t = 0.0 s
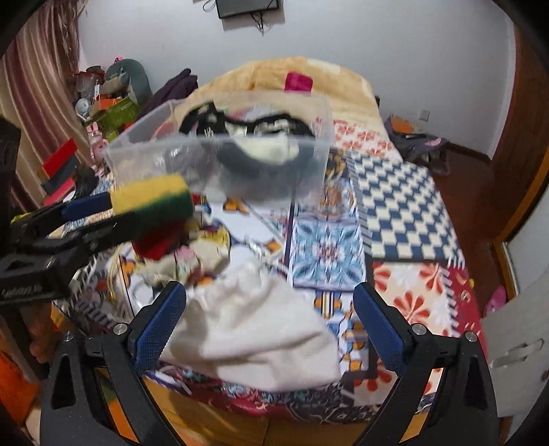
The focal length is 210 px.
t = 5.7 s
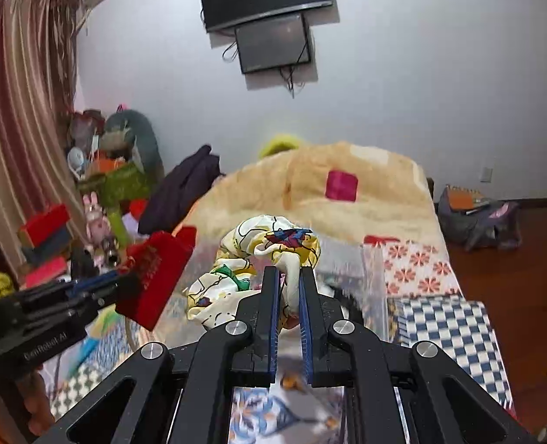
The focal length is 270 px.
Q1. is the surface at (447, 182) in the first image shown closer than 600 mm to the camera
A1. No

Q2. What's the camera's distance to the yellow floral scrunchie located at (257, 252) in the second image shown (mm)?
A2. 127 mm

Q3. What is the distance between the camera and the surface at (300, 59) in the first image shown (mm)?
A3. 545 mm

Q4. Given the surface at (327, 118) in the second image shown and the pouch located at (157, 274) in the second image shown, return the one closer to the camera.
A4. The pouch located at (157, 274) in the second image shown

